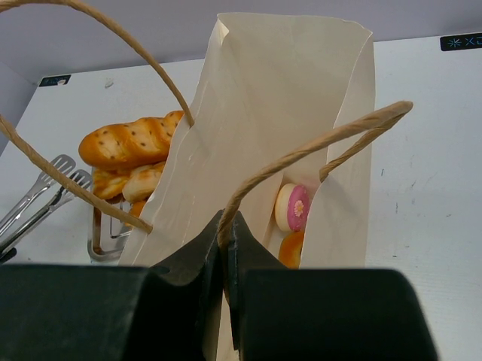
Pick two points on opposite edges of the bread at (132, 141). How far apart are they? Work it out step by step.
True span ≈ 7.6 cm
Opposite edges: (129, 123), (138, 165)
Span in pixels = √((138 − 129)² + (165 − 123)²) = 43 px
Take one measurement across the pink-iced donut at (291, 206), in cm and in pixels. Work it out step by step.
True span ≈ 6.4 cm
Opposite edges: (288, 230), (295, 184)
Span in pixels = √((295 − 288)² + (230 − 184)²) = 47 px
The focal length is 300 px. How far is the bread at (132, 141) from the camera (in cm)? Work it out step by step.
Distance = focal length × true span ÷ span in pixels = 300 × 7.6 ÷ 43 = 53.0 cm
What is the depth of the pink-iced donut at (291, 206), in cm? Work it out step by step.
Distance = focal length × true span ÷ span in pixels = 300 × 6.4 ÷ 47 = 40.9 cm
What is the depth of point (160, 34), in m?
0.639
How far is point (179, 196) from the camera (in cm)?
19.5
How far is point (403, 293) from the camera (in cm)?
3.4
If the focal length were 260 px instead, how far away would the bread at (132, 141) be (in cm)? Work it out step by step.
Distance = focal length × true span ÷ span in pixels = 260 × 7.6 ÷ 43 = 46.0 cm
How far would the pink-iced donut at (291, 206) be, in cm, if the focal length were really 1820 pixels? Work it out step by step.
Distance = focal length × true span ÷ span in pixels = 1820 × 6.4 ÷ 47 = 247.8 cm
